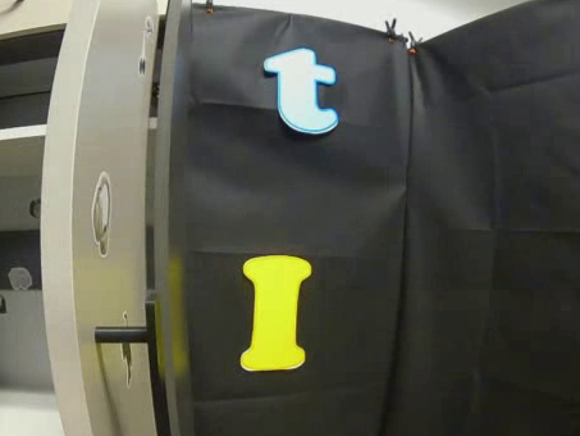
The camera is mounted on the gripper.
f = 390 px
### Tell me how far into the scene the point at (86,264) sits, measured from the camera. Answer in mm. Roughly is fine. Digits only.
161

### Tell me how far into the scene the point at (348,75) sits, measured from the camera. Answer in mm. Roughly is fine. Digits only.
902

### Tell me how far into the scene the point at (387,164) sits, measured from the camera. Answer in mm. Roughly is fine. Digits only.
919

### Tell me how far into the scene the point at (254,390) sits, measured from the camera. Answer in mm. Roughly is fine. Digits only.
804

